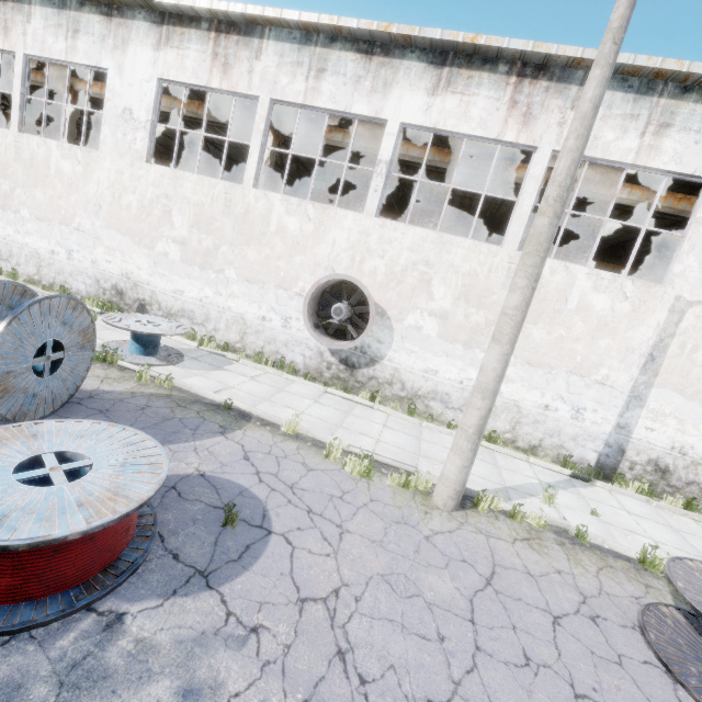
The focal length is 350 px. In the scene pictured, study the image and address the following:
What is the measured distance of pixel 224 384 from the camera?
9172 millimetres

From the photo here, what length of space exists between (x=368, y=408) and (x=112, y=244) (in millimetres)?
10911

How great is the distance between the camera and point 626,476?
9.71 meters

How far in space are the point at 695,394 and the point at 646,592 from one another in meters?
6.12

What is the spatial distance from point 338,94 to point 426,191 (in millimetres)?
13681

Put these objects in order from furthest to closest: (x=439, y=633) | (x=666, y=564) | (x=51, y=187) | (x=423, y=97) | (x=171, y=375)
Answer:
1. (x=51, y=187)
2. (x=423, y=97)
3. (x=171, y=375)
4. (x=666, y=564)
5. (x=439, y=633)

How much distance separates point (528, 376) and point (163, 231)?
12631mm

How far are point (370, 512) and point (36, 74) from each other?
23.3 m

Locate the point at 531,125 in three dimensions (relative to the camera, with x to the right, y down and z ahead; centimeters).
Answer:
(469, -586, 913)

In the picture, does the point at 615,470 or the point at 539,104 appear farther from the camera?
the point at 615,470

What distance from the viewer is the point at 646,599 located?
5422 millimetres

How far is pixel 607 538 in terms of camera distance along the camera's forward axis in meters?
6.82

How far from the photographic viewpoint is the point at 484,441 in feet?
32.2

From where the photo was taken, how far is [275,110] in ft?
54.1

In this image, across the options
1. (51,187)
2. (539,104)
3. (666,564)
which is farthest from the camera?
(51,187)

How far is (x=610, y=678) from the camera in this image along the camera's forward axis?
13.0ft

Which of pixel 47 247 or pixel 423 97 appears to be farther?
pixel 47 247

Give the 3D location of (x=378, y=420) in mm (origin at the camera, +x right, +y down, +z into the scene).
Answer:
(769, 1915, 9648)

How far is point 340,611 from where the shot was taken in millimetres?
3861

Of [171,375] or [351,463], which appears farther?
[171,375]

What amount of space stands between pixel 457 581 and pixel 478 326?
695 centimetres

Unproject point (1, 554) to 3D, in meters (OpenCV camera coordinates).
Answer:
(-2.89, 1.68, 2.90)

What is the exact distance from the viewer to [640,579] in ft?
19.2
